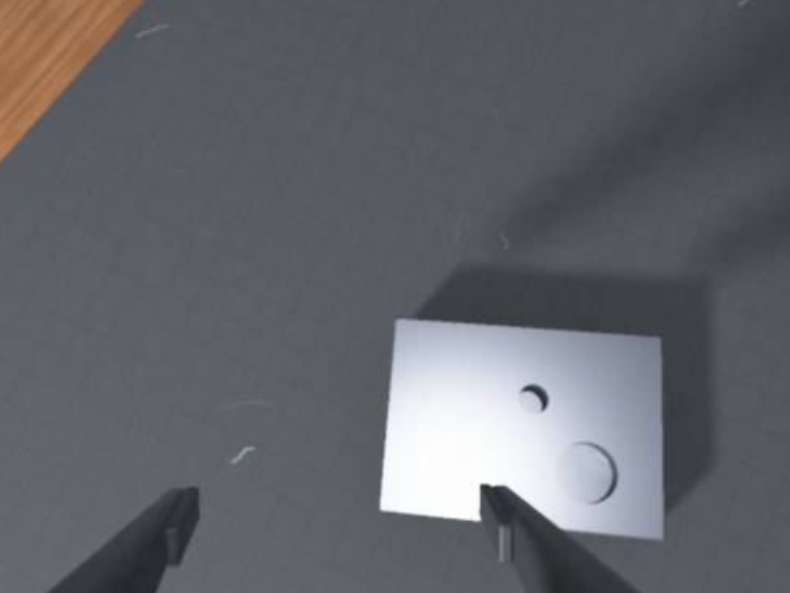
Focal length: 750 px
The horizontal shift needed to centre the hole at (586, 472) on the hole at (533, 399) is 2 cm.
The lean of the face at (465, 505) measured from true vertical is 90°.
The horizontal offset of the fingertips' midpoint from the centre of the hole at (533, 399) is 5 cm.
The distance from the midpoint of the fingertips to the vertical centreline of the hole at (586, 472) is 6 cm.
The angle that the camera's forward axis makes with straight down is 15°.
